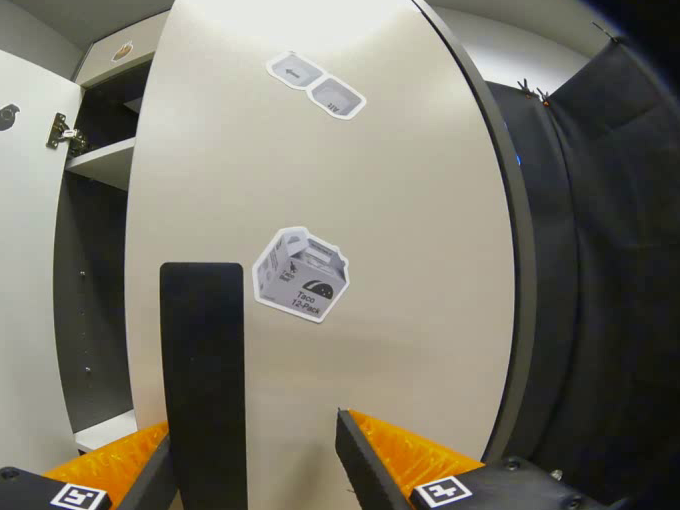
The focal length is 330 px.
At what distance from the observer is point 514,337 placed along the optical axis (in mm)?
219

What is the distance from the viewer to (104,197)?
391mm

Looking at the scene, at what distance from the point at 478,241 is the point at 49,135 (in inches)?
19.88

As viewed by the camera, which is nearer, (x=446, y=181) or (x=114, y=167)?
(x=446, y=181)

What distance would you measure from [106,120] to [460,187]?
0.530 metres

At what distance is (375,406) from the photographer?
19.9cm

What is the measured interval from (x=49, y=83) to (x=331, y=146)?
42.8cm

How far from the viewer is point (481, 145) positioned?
23.4 cm

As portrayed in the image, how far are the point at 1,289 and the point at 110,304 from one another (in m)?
0.204

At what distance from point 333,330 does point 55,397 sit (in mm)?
366

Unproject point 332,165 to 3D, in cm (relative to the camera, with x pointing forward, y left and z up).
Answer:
(21.4, 0.3, 7.0)

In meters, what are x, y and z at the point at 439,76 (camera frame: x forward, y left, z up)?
(0.241, -0.105, 0.184)

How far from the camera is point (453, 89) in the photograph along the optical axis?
9.45 inches

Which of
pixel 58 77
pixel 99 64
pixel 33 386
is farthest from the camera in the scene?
pixel 99 64

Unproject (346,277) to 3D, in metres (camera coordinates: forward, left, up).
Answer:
(0.206, -0.004, -0.016)

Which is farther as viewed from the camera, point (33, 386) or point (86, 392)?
point (86, 392)

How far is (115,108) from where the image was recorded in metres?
0.399

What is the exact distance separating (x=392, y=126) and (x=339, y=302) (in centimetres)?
15.3

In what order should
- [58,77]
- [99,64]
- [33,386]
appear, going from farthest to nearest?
[99,64], [58,77], [33,386]

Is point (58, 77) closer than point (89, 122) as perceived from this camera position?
Yes

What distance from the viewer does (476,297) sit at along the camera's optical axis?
218 mm

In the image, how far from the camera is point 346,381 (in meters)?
0.198

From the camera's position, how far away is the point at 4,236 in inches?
7.81
